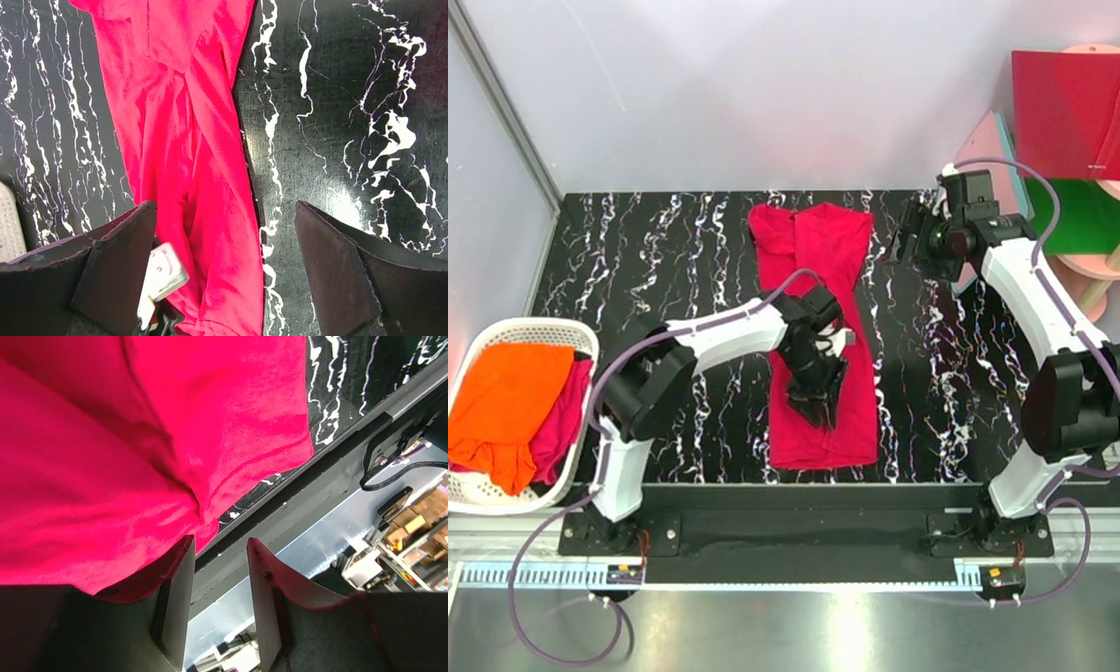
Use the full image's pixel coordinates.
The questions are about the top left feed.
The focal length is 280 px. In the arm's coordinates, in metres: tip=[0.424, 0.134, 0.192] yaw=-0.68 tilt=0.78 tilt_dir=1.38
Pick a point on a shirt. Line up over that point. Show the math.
Shirt: pixel (189, 140)
Where the gripper would land: (293, 159)
Gap right in the picture ≈ -0.130 m
Gap up in the picture ≈ 0.018 m
Picture right, in the arm's axes = (cos(yaw), sin(yaw)) = (cos(-0.68), sin(-0.68)) = (0.778, -0.629)
Picture up, in the arm's axes = (-sin(yaw), cos(yaw)) = (0.629, 0.778)
Move = gap right · picture right + gap up · picture up = -0.130 · (0.778, -0.629) + 0.018 · (0.629, 0.778) = (-0.090, 0.096) m
Target = tip + move = (0.424, 0.134) + (-0.090, 0.096) = (0.334, 0.230) m
Distance to move = √((-0.090)² + 0.096²) = 0.132 m
Lined up already (within 0.02 m)? 0.132 ≥ 0.02, so no
